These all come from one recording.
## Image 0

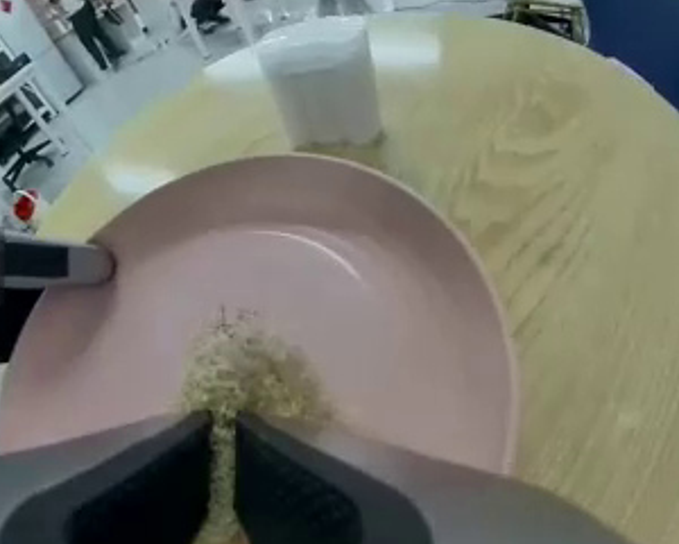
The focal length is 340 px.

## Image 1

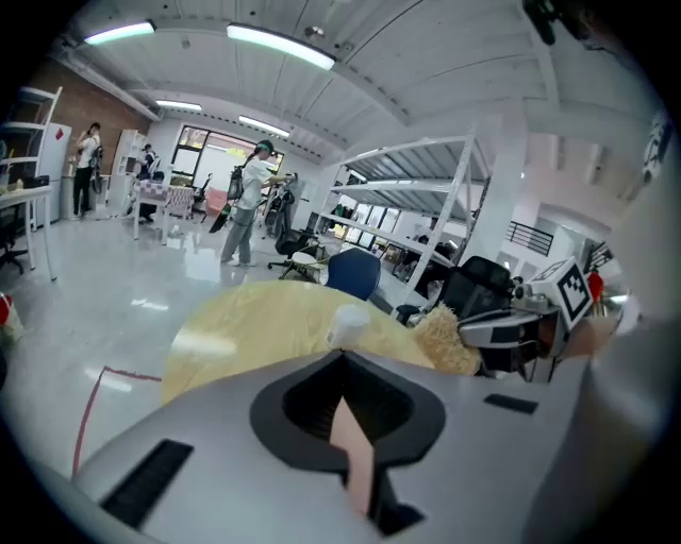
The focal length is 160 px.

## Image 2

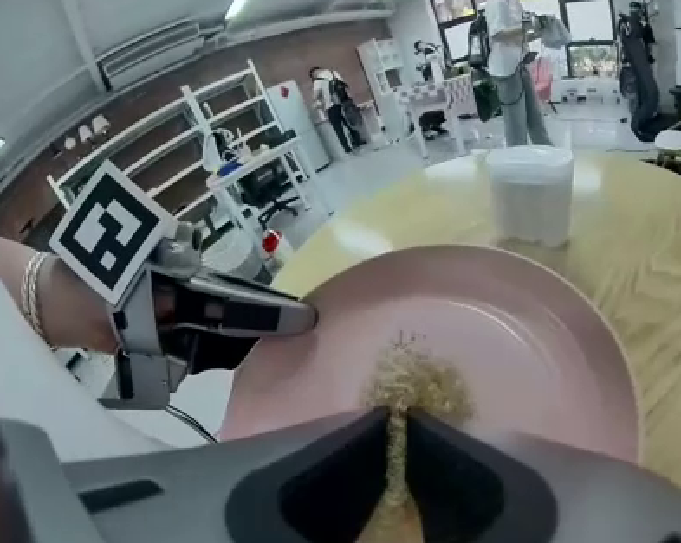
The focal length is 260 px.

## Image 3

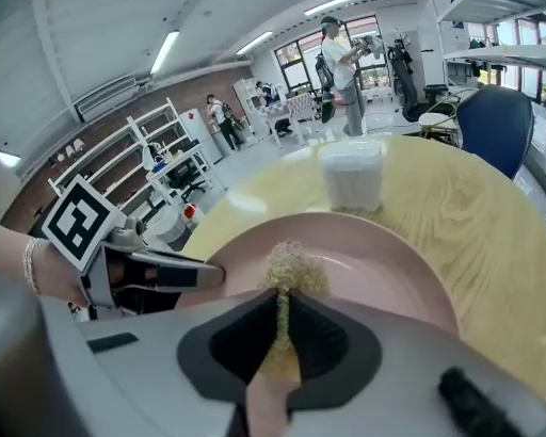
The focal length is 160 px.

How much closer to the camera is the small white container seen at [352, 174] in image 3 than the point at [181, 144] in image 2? 3461 millimetres.
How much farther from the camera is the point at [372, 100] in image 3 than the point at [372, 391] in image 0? 3425 millimetres.
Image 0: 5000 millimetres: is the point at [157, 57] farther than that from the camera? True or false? False.
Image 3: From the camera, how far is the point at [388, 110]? 2698 millimetres.
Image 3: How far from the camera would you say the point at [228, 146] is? 4349 millimetres.
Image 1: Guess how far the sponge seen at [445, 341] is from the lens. 164 millimetres.
